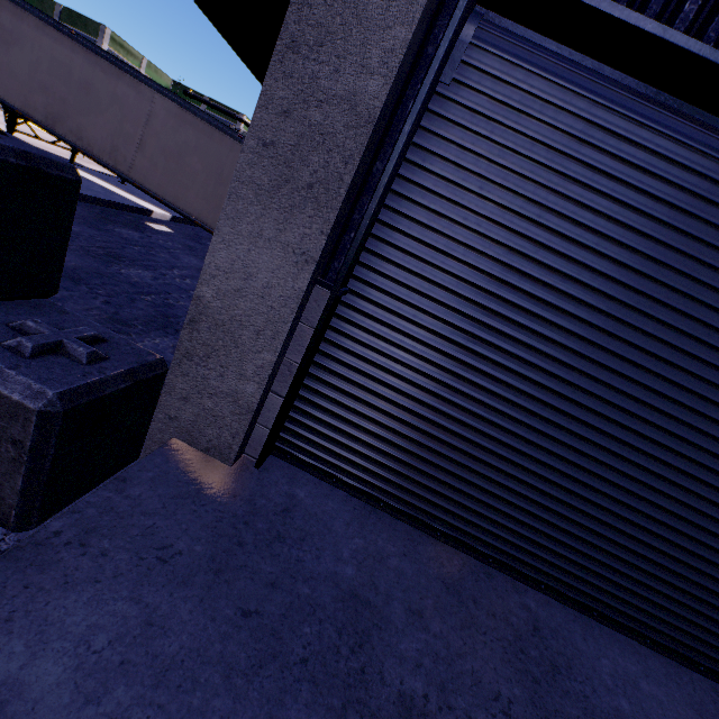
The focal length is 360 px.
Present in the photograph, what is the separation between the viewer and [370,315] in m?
2.68

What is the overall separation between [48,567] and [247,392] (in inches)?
51.8

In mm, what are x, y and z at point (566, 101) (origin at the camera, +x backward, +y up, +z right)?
(-2199, 1577, 1268)

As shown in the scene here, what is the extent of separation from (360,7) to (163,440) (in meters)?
3.04

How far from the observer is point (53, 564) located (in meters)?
1.64

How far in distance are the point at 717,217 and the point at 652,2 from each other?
125cm

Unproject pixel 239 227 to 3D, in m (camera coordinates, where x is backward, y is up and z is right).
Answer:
(-2.29, 0.84, -0.76)

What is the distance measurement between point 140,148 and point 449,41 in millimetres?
11832

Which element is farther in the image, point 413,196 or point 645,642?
point 645,642

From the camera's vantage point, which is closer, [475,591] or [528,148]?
[528,148]

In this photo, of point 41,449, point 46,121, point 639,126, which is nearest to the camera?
point 41,449

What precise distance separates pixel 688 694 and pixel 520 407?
249 centimetres

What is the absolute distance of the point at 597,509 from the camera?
109 inches

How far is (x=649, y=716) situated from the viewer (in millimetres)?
2357

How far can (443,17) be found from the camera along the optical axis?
2.04m

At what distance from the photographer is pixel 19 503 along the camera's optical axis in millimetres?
2027

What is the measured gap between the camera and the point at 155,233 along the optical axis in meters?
12.7

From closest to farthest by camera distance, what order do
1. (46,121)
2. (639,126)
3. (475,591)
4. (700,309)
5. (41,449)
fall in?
(41,449) → (639,126) → (700,309) → (475,591) → (46,121)

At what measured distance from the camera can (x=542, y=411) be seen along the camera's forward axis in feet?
8.71

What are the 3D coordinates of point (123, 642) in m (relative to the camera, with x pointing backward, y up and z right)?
(-1.50, -1.18, -0.99)

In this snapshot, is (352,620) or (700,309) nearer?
(352,620)

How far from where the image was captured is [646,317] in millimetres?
2410

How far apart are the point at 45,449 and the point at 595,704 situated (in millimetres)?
3617
